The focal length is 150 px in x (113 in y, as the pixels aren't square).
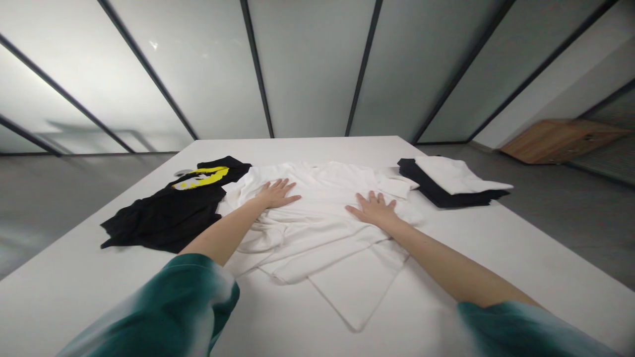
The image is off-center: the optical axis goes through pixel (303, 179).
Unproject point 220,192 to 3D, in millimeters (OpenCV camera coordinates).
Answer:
(-276, 58, 511)

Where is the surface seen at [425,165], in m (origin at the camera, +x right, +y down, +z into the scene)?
(0.417, -0.062, 0.529)

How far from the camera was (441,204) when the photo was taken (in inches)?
17.92

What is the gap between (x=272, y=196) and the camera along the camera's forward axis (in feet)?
1.517

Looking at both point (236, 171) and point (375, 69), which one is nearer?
point (236, 171)

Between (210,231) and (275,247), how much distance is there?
0.471 feet

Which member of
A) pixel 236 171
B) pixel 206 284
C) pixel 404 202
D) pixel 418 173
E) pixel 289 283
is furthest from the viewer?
pixel 236 171

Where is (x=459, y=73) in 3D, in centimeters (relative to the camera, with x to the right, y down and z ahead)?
(162.0, -145.7, 159.7)

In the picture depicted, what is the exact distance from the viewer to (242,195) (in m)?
0.474

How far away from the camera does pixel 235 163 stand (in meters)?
0.681

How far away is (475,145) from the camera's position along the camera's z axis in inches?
101.65

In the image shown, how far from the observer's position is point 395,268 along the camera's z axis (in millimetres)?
312

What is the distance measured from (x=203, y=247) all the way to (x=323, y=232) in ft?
0.806

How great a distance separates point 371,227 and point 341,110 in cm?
195.5

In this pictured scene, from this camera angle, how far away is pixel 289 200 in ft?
1.576

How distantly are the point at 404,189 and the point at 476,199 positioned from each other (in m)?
0.193

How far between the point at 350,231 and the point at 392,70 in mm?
2133

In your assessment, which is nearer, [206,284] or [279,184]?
[206,284]

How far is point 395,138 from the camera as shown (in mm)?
865

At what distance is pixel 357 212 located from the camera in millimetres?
421

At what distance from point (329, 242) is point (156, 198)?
1.802 feet

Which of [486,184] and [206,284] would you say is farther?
[486,184]

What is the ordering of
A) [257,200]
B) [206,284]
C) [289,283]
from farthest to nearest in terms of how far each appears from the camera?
[257,200] > [289,283] > [206,284]
